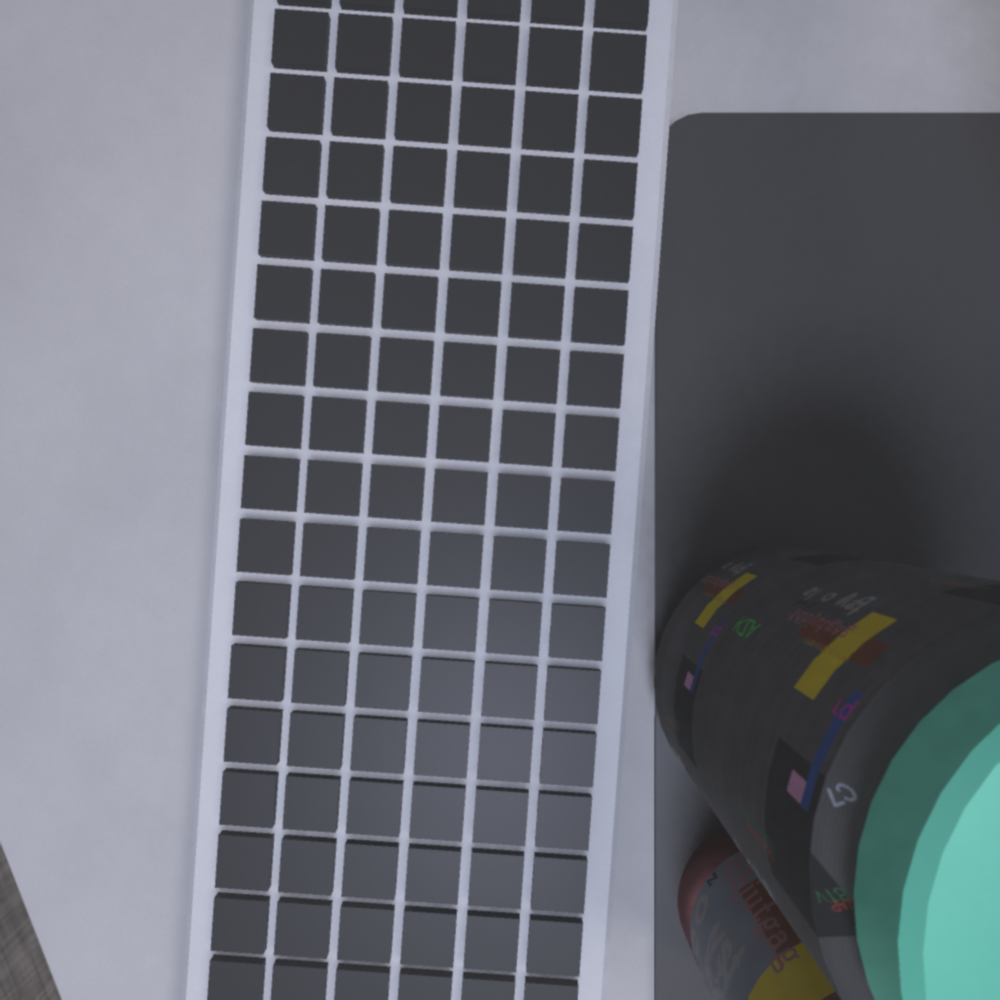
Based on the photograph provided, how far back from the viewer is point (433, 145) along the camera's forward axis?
20.7 cm

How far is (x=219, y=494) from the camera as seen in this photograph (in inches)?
8.19

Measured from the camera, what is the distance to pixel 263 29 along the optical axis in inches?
8.14

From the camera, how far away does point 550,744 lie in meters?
0.205

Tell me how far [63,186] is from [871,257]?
0.260m

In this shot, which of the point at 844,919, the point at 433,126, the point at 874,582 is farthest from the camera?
the point at 433,126

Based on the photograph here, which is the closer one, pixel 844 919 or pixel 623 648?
pixel 844 919

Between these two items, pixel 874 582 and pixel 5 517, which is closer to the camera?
pixel 874 582

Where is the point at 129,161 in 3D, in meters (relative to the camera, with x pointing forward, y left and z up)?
(0.221, 0.119, 0.109)

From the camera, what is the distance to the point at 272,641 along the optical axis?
0.682ft

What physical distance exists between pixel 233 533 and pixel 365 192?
110mm

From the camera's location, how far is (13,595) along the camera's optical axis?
0.728 ft

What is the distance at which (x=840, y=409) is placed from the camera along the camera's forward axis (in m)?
0.219

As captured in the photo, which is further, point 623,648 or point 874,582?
point 623,648

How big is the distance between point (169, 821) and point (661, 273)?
23.7 cm

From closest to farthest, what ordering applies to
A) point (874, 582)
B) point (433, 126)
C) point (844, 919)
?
point (844, 919)
point (874, 582)
point (433, 126)

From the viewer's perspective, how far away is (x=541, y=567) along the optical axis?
0.205 meters

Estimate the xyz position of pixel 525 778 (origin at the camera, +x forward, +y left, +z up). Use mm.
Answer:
(205, -8, -83)

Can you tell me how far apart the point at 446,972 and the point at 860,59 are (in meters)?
0.314

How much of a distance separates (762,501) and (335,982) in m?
0.197

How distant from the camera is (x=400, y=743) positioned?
205 mm

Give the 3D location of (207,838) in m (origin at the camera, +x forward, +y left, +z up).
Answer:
(0.208, 0.089, -0.103)

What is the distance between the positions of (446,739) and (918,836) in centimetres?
13.9
